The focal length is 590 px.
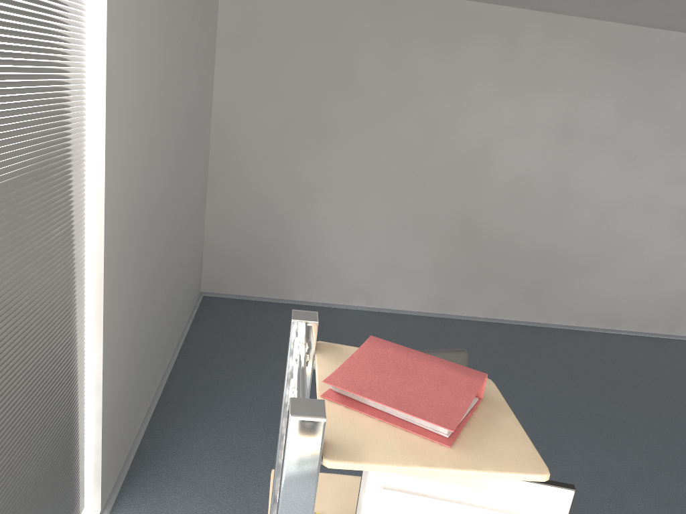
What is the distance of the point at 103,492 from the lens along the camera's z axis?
2.90 m

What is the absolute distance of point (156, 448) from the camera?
3.47 meters

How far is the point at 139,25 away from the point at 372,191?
323cm

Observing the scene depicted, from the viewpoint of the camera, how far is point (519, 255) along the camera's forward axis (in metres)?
5.97

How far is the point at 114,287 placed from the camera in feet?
8.96

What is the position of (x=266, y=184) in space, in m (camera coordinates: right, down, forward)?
(-0.72, -0.68, 5.58)

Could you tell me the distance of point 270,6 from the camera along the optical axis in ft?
16.8

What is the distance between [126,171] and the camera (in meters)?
2.74

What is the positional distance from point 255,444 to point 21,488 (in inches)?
67.4

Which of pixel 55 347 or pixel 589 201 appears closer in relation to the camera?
pixel 55 347

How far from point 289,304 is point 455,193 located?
1.96 m

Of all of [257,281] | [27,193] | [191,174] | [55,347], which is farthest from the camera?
[257,281]

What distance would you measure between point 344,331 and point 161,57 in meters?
3.02

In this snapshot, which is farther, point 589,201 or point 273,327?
point 589,201

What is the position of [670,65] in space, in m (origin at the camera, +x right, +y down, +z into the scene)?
(3.05, -1.78, 5.52)

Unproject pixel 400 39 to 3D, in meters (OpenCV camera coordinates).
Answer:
(0.51, -1.93, 5.28)

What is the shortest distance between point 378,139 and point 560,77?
177 cm

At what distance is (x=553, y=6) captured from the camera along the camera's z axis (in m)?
4.95

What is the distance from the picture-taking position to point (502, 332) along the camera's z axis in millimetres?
5883

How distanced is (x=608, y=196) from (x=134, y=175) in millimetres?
4698

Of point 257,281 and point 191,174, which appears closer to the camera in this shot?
point 191,174

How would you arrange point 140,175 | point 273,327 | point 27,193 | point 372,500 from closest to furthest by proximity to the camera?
point 372,500 < point 27,193 < point 140,175 < point 273,327

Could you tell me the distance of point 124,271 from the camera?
9.42 feet
